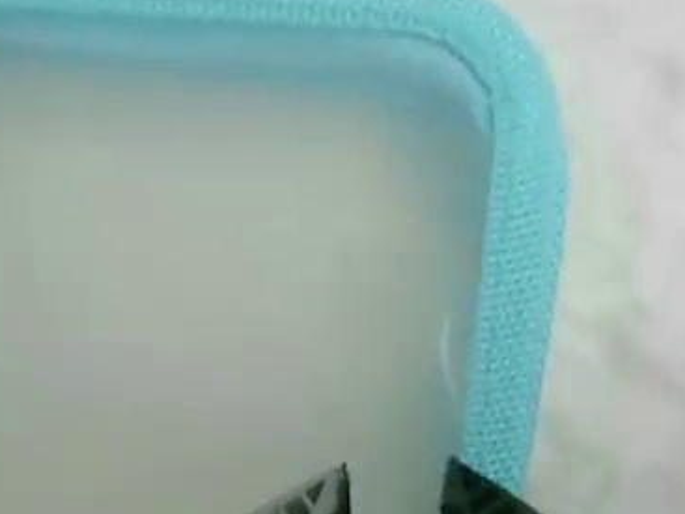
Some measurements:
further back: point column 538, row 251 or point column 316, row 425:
point column 316, row 425
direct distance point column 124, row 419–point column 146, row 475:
1.2 cm
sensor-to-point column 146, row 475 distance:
16.2 cm
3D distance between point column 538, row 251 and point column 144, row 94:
7.2 cm
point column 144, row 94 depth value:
14.9 cm
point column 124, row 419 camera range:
16.1 cm
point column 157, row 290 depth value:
15.6 cm
